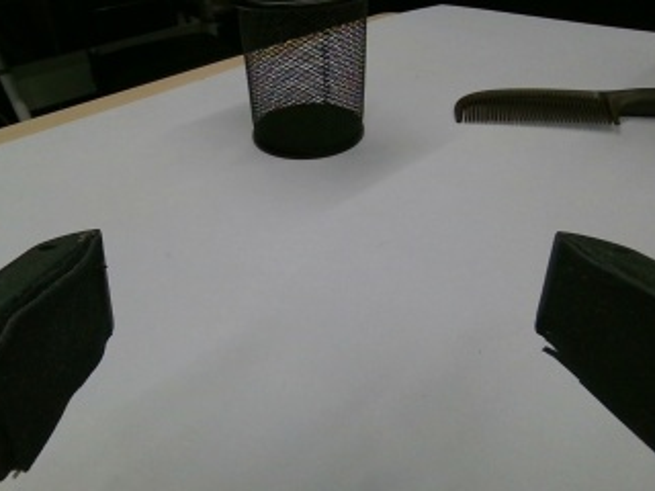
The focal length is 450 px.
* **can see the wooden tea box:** no
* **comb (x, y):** [574, 105]
